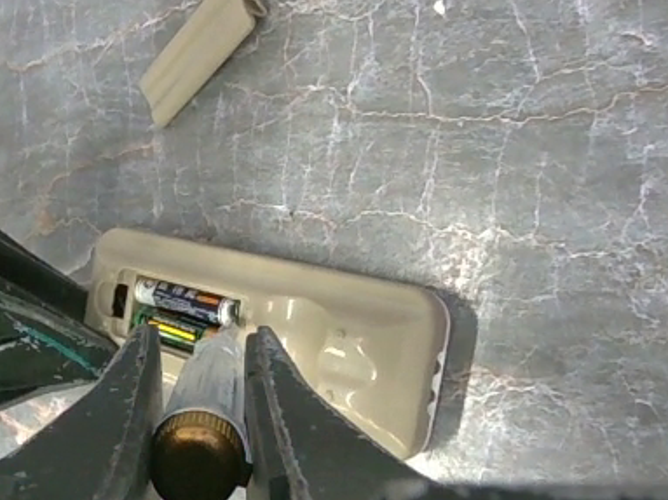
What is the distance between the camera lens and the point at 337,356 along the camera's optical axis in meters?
0.214

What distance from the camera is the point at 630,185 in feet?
0.654

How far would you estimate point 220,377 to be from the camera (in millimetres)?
123

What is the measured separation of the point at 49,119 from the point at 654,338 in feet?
0.783

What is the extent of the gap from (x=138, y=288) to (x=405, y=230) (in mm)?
91

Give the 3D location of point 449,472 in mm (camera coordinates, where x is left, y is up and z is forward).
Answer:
(-31, -62, 216)

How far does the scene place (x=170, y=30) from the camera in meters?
0.276

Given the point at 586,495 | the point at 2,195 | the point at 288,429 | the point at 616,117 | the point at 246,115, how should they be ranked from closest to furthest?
the point at 586,495 → the point at 288,429 → the point at 616,117 → the point at 246,115 → the point at 2,195

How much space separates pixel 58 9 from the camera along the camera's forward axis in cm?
30.8

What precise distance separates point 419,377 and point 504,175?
60 millimetres

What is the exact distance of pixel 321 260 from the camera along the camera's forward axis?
0.240 m

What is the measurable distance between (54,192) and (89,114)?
3.7 centimetres

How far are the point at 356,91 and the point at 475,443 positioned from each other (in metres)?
0.109

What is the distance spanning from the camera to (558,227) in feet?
0.678

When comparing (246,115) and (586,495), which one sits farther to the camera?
(246,115)

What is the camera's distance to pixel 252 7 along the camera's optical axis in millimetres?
251

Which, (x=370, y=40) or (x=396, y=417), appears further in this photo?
(x=370, y=40)

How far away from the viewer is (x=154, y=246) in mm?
246

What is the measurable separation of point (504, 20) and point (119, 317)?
15.3 cm

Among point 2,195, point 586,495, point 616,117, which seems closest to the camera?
point 586,495

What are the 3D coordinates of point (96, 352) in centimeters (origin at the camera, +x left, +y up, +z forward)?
(7.9, -3.4, 24.3)

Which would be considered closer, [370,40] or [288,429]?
[288,429]

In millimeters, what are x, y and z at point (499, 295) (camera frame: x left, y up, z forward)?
(-43, -12, 213)
